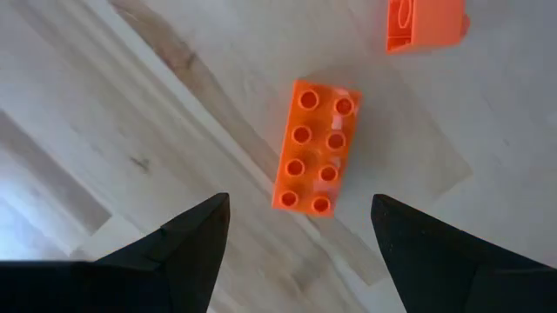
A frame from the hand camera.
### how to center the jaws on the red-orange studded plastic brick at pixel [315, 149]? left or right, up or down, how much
6 millimeters right, then 15 millimeters up

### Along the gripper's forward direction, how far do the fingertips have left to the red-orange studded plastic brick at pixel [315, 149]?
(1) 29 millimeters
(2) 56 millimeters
1

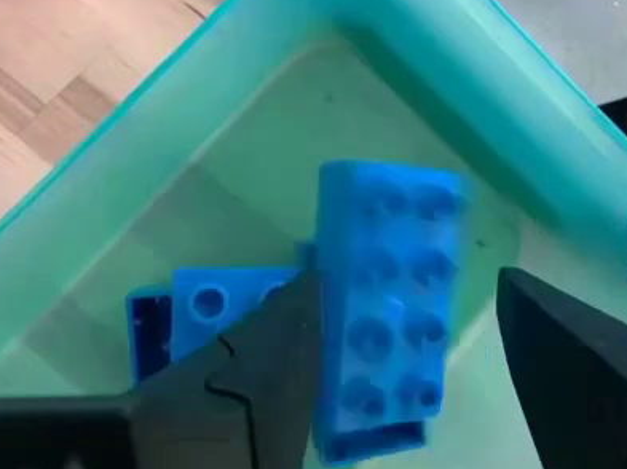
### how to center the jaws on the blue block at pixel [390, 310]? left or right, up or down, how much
6 millimeters left, then 9 millimeters down

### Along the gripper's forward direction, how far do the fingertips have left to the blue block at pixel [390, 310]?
5 millimeters

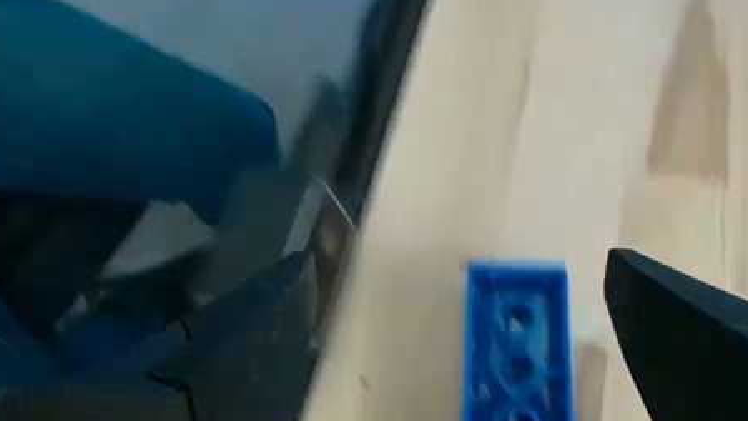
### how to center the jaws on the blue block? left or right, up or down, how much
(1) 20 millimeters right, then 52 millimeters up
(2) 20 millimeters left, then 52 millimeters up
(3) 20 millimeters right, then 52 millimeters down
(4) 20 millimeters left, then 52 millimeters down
3

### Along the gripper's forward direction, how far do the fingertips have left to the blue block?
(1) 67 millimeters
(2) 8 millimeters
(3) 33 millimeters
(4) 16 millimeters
3

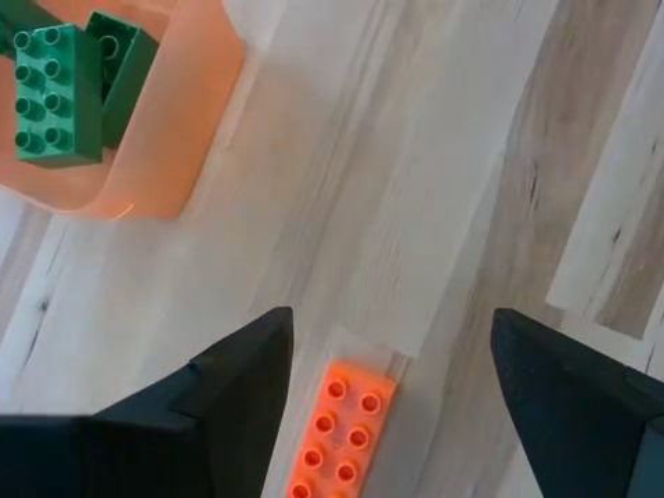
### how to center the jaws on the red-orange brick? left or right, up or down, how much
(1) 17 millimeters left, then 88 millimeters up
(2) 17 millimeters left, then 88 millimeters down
2

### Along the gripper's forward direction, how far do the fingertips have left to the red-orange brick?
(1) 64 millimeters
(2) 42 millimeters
1

